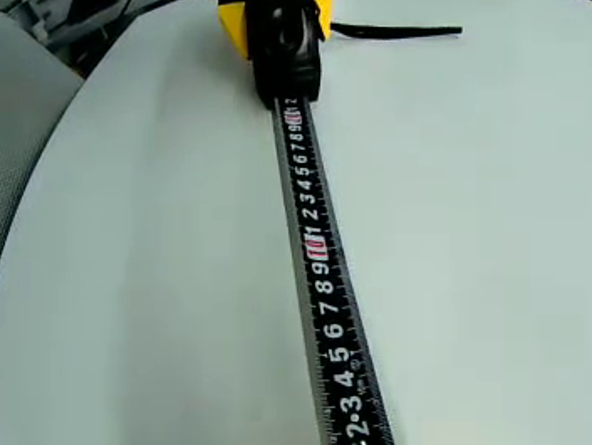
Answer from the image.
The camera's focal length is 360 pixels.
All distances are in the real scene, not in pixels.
Let me check the distance from pixel column 532, row 51 to pixel column 557, row 415. A rough figure will do. Answer: 35 centimeters
how far away is the blade at pixel column 327, row 304 from the camera in this shot
A rough figure will do. Answer: 14 centimeters
Need depth of pixel column 557, row 415 from the camera. A rough figure will do. Answer: 10 centimeters
Pixel column 413, row 316 vs pixel column 532, row 51, which is nearer the lens? Answer: pixel column 413, row 316
Is the camera more than 20 centimeters away from pixel column 510, row 408? Answer: no
